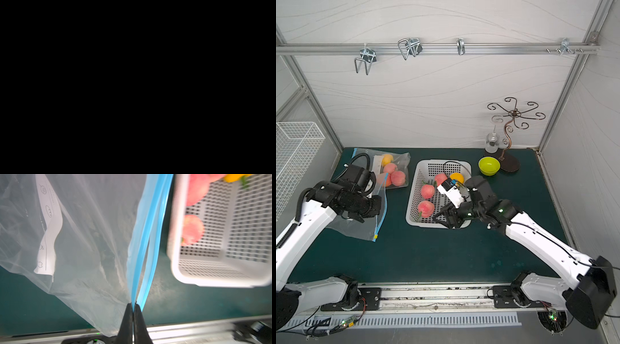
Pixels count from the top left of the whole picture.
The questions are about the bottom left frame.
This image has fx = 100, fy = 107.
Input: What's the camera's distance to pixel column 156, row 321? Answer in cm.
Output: I'd estimate 31.9cm.
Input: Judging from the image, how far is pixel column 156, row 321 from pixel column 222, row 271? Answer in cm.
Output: It's about 24.0cm.
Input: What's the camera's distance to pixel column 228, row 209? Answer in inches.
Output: Pixel column 228, row 209 sits about 11.6in away.
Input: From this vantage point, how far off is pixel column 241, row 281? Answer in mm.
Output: It's roughly 213mm from the lens.
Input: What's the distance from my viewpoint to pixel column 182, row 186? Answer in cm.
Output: Estimated at 16.0cm.
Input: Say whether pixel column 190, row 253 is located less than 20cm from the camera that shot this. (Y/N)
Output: N
